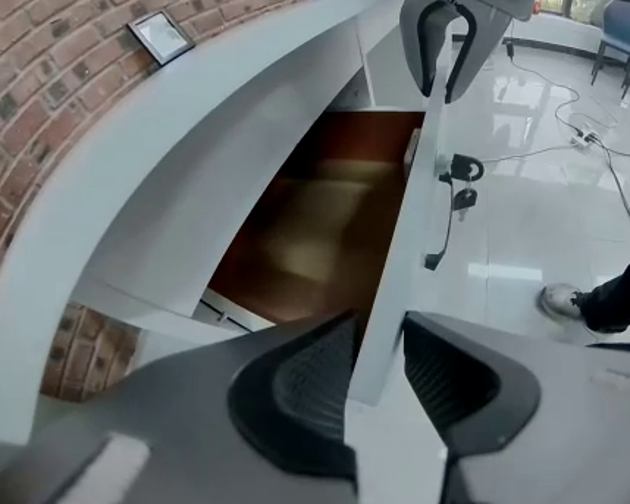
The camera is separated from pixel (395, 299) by 102 mm.
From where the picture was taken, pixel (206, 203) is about 116 mm away.
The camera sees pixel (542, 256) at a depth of 510 mm.
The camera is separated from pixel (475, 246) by 636 mm.
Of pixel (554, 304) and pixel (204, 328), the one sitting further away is pixel (554, 304).
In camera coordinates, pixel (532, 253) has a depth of 532 mm.
